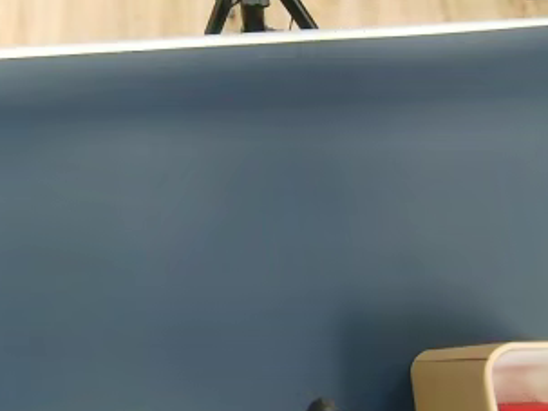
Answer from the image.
(1) Camera-to-point (165, 286) range?
[A] 20.7 centimeters [B] 10.9 centimeters [C] 5.8 centimeters [D] 3.1 centimeters
Solution: [A] 20.7 centimeters
(2) distance from point (102, 229) to point (165, 286)?
[A] 4.3 centimeters [B] 14.5 centimeters [C] 6.5 centimeters [D] 9.7 centimeters
Solution: [A] 4.3 centimeters
(3) What depth would a depth sensor at the camera report for point (102, 229)?
[A] 14.7 centimeters [B] 21.4 centimeters
Solution: [B] 21.4 centimeters
(4) i need the depth for point (317, 305)
[A] 39.7 centimeters [B] 20.6 centimeters
Solution: [B] 20.6 centimeters
(5) I want to know how far point (317, 305) is from point (174, 234).
[A] 7.7 centimeters [B] 4.3 centimeters
Solution: [A] 7.7 centimeters
(6) Give me the range from the camera to point (113, 216).
[A] 15.2 centimeters [B] 21.6 centimeters [C] 10.7 centimeters
Solution: [B] 21.6 centimeters
(7) What depth would a depth sensor at the camera report for point (120, 248)?
[A] 21.2 centimeters [B] 5.0 centimeters [C] 2.4 centimeters [D] 10.2 centimeters
Solution: [A] 21.2 centimeters
(8) Any idea how far point (113, 216) is from point (382, 285)?
[A] 7.2 centimeters [B] 13.5 centimeters
Solution: [B] 13.5 centimeters
